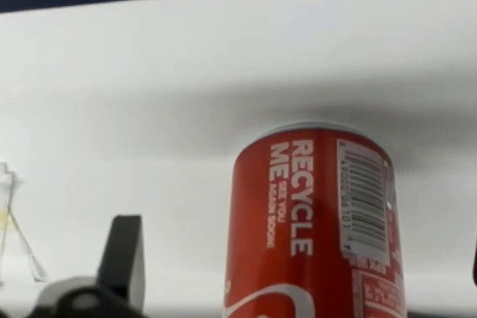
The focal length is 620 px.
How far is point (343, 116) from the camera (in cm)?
20.4
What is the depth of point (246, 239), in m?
0.194
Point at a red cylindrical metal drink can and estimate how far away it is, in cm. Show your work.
Pixel: (315, 240)
Opposite edges: (227, 254), (399, 247)
Apparent span = sqrt((399 - 227)^2 + (254 - 247)^2) = 172 px
Real span: about 5.3 cm
Depth = focal length * real span / apparent span = 620 * 5.3 / 172 = 19.1 cm
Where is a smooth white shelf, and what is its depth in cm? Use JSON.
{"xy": [120, 71], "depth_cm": 19.4}
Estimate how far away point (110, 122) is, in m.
0.218
